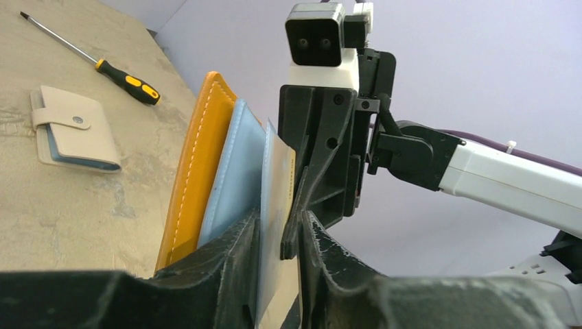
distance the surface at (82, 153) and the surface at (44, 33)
24.1 cm
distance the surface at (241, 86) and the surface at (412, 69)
38.8 cm
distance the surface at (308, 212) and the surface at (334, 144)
8.7 cm
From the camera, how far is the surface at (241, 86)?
71.6 cm
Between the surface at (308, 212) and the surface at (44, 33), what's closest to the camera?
The surface at (308, 212)
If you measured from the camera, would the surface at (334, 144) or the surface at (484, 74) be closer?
The surface at (334, 144)
